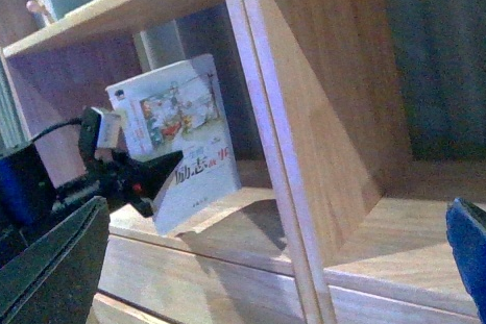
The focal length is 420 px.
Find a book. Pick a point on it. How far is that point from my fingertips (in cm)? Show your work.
Where the fingertips would meet: at (273, 212), depth ≈ 10.0 cm
Book: at (177, 141), depth ≈ 49.9 cm
Forward = object depth − fingertip depth = 49.9 − 10.0 = 39.9 cm
Right of the fingertips ≈ -8.3 cm
Down from the fingertips ≈ 0.4 cm
Total distance = √(forward² + right² + down²) = √(39.9² + (-8.3)² + 0.4²) = 40.8 cm
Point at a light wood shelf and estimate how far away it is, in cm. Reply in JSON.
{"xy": [304, 177], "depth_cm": 40.7}
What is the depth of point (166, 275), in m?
0.618
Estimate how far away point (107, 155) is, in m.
0.454
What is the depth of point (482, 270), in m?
0.087
